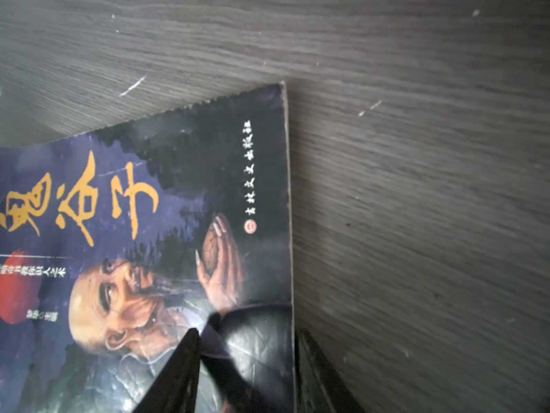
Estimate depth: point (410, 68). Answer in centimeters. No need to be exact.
Roughly 9 centimeters.
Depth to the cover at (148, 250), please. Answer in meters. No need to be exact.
Roughly 0.10 meters.
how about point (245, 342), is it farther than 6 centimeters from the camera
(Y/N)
Y.
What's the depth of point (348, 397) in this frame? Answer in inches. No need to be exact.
Roughly 3 inches.
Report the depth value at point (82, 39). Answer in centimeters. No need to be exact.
Roughly 16 centimeters.
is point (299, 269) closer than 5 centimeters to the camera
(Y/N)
N.
